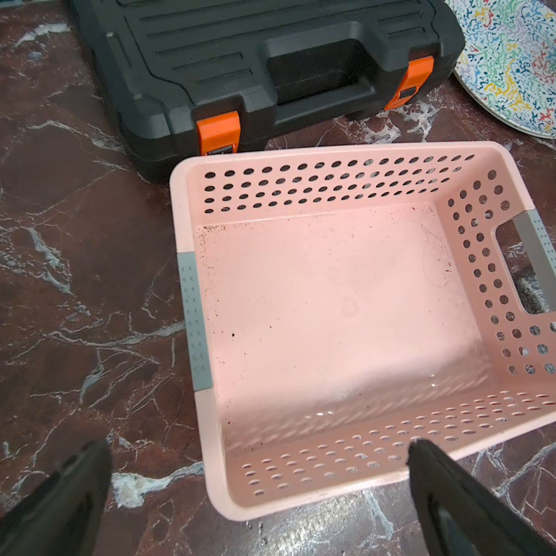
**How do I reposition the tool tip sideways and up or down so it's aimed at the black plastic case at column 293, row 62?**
3.4 centimetres right and 12.4 centimetres up.

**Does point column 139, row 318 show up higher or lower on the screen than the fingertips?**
In the photo, point column 139, row 318 appears higher than the fingertips.

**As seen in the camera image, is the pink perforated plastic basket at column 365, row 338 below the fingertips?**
No.

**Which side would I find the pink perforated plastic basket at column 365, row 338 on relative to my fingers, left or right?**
From what I can see, right.

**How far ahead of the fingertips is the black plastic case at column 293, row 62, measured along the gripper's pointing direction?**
The black plastic case at column 293, row 62: 28.2 centimetres.

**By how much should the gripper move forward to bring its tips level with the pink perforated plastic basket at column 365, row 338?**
17.2 centimetres along the approach axis.

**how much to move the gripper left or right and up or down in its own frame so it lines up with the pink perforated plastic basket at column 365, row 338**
Shift 10.0 centimetres right and 9.1 centimetres down.

